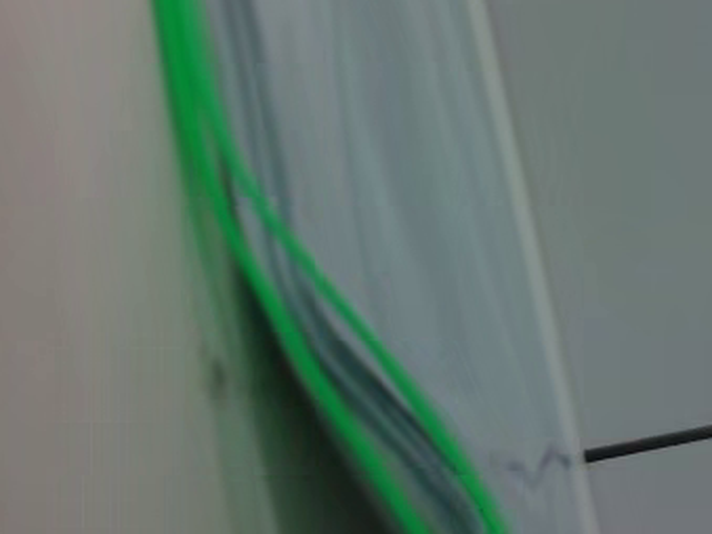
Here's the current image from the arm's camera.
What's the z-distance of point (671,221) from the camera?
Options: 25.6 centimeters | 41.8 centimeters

41.8 centimeters

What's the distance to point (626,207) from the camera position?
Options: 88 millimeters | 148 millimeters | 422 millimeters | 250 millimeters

422 millimeters

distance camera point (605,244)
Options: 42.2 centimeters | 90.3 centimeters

42.2 centimeters

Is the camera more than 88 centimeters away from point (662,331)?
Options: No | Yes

No

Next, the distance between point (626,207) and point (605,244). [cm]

1.5 centimeters

